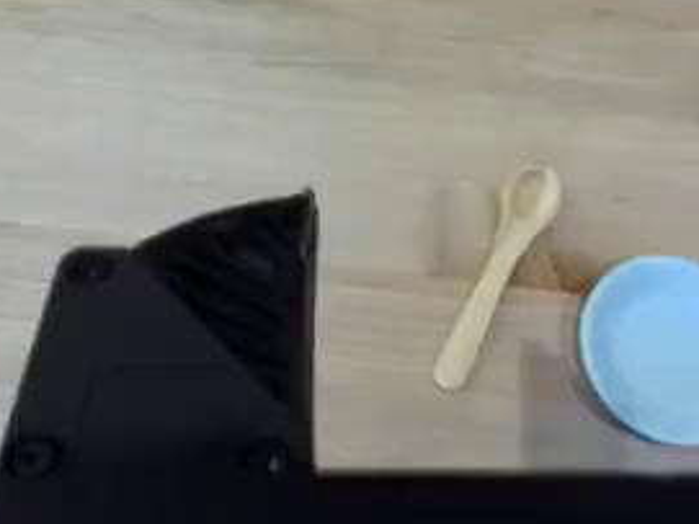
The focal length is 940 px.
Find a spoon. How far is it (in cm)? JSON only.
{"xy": [527, 205], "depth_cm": 41.7}
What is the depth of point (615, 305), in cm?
39.9
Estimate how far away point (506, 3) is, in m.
0.46
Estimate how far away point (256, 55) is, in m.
0.44
